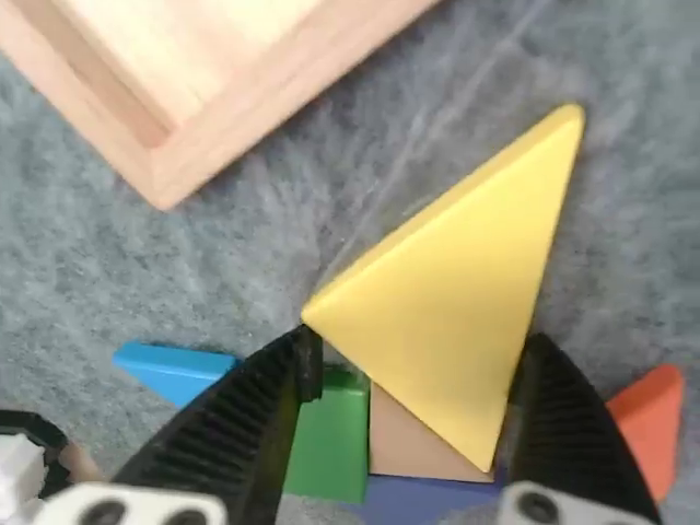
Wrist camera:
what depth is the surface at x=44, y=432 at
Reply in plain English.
It's about 17 cm away.
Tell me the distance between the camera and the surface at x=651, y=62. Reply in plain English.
Close to 8 cm.
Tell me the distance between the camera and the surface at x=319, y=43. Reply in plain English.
I'd estimate 8 cm.
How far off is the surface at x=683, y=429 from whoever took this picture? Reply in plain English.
I'd say 12 cm.
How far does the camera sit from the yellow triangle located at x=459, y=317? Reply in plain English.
Its depth is about 11 cm.
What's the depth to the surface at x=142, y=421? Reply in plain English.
It's roughly 16 cm from the lens.
